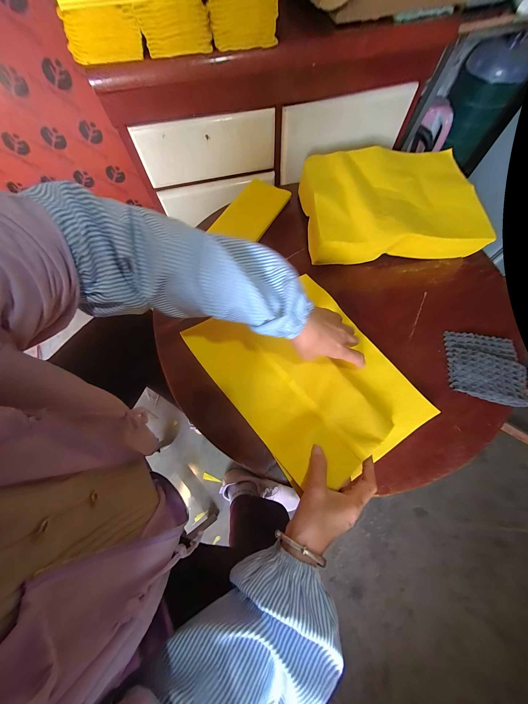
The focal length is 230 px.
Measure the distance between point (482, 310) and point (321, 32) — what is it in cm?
64.7

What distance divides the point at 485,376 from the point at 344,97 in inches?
27.24

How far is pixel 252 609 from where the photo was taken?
0.768 feet

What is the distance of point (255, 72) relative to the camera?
1.545ft

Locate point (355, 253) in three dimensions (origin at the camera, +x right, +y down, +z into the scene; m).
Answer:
(0.194, -0.208, 0.484)

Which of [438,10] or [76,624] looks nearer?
[76,624]

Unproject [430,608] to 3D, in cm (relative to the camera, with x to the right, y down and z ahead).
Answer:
(49.4, 76.1, 67.9)

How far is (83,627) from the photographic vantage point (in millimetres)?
150

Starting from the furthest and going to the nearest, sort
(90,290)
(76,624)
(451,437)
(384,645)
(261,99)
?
(384,645) > (261,99) > (451,437) > (90,290) > (76,624)

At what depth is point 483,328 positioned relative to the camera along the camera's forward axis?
45.2 centimetres

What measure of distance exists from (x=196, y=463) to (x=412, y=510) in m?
0.773

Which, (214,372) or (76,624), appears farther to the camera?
(214,372)

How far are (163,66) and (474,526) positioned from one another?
4.886ft

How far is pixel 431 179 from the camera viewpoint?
1.709 ft

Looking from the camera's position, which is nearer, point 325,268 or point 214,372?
point 214,372

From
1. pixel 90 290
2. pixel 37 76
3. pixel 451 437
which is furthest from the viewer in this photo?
pixel 37 76

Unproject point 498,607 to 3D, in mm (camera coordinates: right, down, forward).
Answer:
(722, 789, 705)

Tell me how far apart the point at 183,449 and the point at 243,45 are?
1.056 metres

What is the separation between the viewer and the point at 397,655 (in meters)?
0.652

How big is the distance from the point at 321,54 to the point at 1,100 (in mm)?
1025

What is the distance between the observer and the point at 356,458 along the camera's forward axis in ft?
1.093

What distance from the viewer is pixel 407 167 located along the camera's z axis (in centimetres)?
52.6

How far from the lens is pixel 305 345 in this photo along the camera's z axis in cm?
31.9
